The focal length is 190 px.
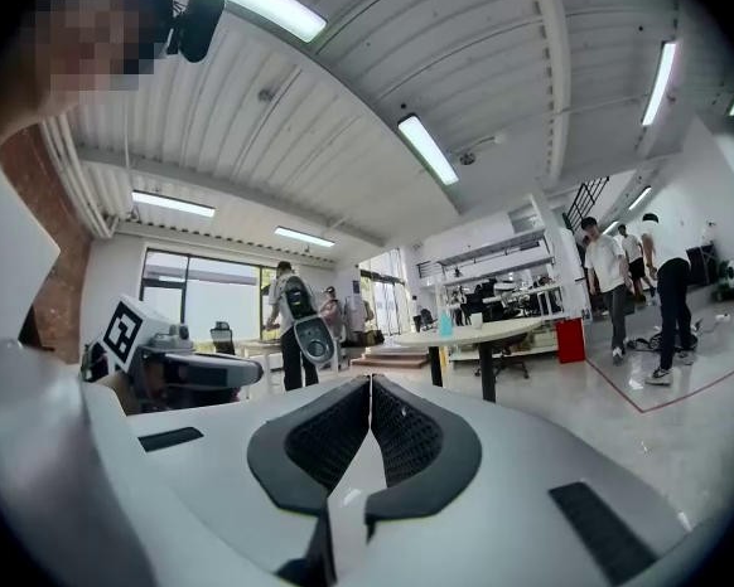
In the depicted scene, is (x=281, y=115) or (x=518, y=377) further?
(x=518, y=377)

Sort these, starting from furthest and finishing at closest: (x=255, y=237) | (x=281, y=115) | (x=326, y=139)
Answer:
(x=255, y=237) > (x=326, y=139) > (x=281, y=115)

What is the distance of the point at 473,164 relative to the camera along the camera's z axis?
224.0 centimetres

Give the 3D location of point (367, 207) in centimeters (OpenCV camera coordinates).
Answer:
(1.1, -154.0, 320.5)

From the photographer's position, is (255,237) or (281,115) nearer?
(281,115)

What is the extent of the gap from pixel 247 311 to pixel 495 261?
848.9 centimetres

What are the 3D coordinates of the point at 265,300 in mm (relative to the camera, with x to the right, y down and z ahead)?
(-2540, 190, 4458)

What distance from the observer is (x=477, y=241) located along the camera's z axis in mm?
7110

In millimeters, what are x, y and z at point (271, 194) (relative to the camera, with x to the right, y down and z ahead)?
(-1455, -1497, 2518)

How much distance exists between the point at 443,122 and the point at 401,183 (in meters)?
1.109

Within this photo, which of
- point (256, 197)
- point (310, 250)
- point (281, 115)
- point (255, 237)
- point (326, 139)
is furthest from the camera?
point (310, 250)

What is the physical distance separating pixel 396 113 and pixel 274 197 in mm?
2076

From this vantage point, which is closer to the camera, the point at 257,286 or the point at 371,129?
the point at 371,129

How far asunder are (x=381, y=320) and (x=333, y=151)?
5212 millimetres

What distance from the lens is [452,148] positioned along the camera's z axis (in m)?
1.964

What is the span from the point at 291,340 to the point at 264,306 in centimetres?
312.1

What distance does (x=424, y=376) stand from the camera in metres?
2.776

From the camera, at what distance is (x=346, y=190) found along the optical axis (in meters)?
2.706

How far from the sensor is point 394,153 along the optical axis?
6.707 ft

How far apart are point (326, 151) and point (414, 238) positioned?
2.726 m

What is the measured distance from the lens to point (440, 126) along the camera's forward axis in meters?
1.650

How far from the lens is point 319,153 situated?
193.7 centimetres

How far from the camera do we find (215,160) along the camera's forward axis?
1.656 meters
